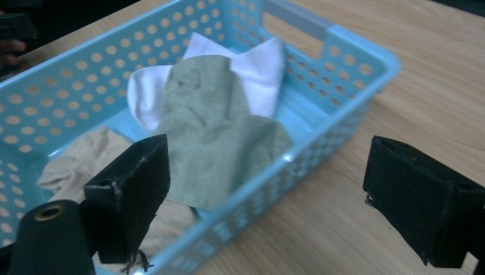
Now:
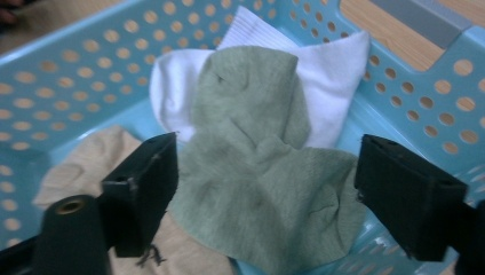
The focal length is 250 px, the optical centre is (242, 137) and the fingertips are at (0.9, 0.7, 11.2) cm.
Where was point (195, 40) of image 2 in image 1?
[161, 59]
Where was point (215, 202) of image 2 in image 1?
[178, 167]
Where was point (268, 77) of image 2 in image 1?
[210, 74]
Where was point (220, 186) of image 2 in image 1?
[181, 155]
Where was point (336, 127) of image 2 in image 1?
[269, 108]
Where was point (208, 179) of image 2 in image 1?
[172, 150]
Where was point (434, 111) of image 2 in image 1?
[331, 86]
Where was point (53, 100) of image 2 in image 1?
[52, 108]
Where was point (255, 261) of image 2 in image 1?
[210, 206]
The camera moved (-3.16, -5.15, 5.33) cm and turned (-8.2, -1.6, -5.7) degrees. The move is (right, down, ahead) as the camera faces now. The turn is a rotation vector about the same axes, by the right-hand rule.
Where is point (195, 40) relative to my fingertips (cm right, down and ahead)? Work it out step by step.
Match in image 1: (161, 59)
Lens distortion: small
Corrected for the turn = (161, 59) rotated by (8.2, 1.6, 5.7) degrees = (174, 11)
Shift in y = 11 - 40 = -29 px
Pixels from centre = 11 - 137 = -126 px
Depth = (focal length * move down - pixels from centre * move ahead) / shift = (250 * (-5.15) - (-126) * 5.33) / (-29) = (-1287.5 - (-671.58)) / (-29) = -615.92 / (-29) = 21.2 cm
Right of the camera = (x - centre x) * depth / focal length = (195 - 242) * 21.2 / 250 = -4.0 cm
Down from the camera = (y - centre y) * depth / focal length = (40 - 137) * 21.2 / 250 = -8.2 cm
Offset = (right, down, depth) - fingertips = (-4.0, -8.2, 21.2) - (0.9, 0.7, 11.2) = (-4.9, -8.9, 10.0) cm
Is that point where the fingertips would close? no
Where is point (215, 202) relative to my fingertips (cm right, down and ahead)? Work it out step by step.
Match in image 1: (178, 167)
Lens distortion: small
Corrected for the turn = (178, 167) rotated by (8.2, 1.6, 5.7) degrees = (185, 125)
Shift in y = 125 - 202 = -77 px
Pixels from centre = 125 - 137 = -12 px
Depth = (focal length * move down - pixels from centre * move ahead) / shift = (250 * (-5.15) - (-12) * 5.33) / (-77) = (-1287.5 - (-63.96)) / (-77) = -1223.54 / (-77) = 15.9 cm
Right of the camera = (x - centre x) * depth / focal length = (215 - 242) * 15.9 / 250 = -1.7 cm
Down from the camera = (y - centre y) * depth / focal length = (202 - 137) * 15.9 / 250 = 4.1 cm
Offset = (right, down, depth) - fingertips = (-1.7, 4.1, 15.9) - (0.9, 0.7, 11.2) = (-2.6, 3.4, 4.7) cm
Is that point where the fingertips would close? no
